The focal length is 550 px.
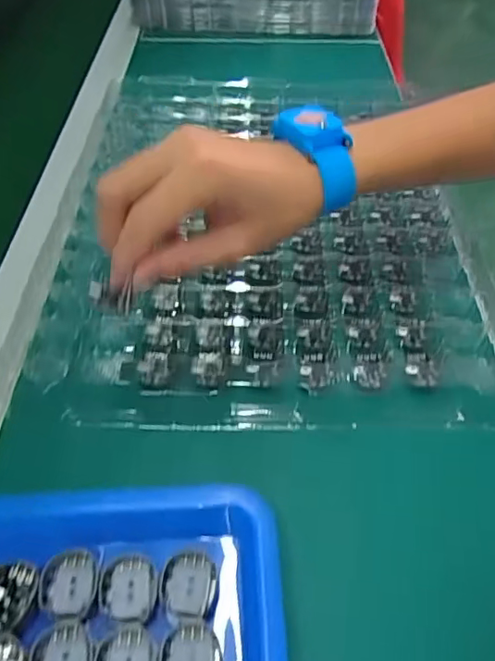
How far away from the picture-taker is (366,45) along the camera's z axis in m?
0.634

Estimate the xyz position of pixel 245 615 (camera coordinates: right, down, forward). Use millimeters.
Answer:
(-1, 125, 249)

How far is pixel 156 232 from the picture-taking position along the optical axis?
0.856 ft

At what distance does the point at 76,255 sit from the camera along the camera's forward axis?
1.249 feet

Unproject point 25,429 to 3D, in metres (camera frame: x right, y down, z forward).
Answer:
(-0.125, 0.055, 0.318)

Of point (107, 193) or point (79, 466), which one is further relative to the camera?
point (79, 466)

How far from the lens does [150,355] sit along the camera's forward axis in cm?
33.8

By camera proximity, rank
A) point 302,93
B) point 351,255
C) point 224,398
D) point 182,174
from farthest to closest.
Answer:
point 302,93, point 351,255, point 224,398, point 182,174

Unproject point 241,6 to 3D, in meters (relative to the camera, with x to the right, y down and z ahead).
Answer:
(-0.007, -0.380, 0.626)

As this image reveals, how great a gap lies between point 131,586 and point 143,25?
61.9 cm

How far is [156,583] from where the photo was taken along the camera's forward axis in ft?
0.831

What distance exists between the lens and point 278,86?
0.516 m

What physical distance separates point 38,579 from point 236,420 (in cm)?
12.1

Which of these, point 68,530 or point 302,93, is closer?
point 68,530

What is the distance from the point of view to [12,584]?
0.252 meters

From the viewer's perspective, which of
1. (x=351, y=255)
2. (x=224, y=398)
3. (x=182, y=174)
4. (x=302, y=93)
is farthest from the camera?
(x=302, y=93)

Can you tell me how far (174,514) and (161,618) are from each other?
42 millimetres

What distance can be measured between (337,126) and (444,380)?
0.158 m

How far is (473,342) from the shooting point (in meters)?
0.341

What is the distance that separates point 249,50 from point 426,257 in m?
0.410

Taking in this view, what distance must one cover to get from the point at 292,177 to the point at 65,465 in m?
0.204

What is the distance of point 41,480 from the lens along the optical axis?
0.318 m
